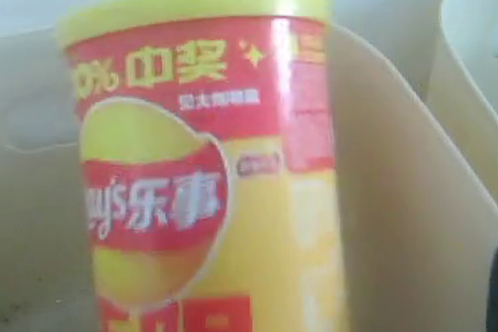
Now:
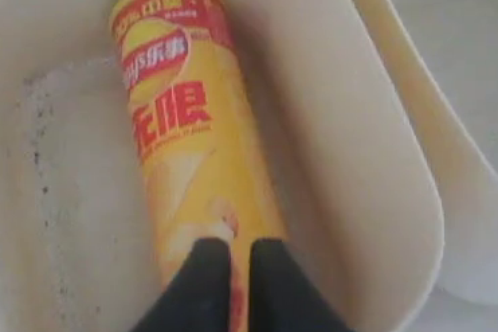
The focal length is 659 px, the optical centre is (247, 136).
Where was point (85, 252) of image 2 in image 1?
out of view
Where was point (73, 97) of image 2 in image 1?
out of view
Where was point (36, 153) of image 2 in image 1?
out of view
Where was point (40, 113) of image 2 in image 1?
out of view
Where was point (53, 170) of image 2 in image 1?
out of view
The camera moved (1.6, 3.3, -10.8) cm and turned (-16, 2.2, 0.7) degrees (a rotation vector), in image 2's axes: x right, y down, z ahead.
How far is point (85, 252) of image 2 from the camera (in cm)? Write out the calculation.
In image 1: out of view, so can't triangulate
Estimated depth ≈ 37.3 cm
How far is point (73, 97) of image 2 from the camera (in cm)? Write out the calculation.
In image 1: out of view, so can't triangulate
Estimated depth ≈ 42.0 cm
